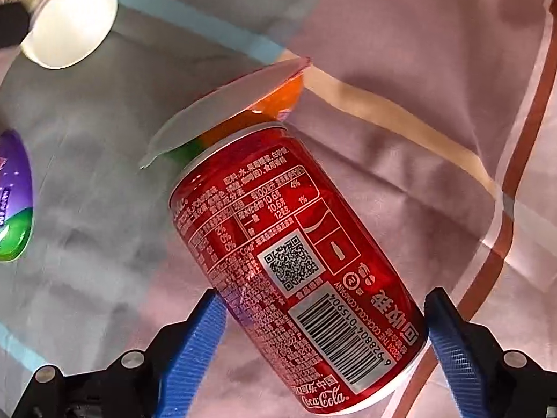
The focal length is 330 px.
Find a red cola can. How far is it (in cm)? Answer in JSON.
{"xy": [298, 272], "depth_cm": 9.0}
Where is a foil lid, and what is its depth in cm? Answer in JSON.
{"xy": [228, 111], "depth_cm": 9.9}
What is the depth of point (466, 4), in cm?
16.0
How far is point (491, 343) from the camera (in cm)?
7.6
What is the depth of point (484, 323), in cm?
13.9
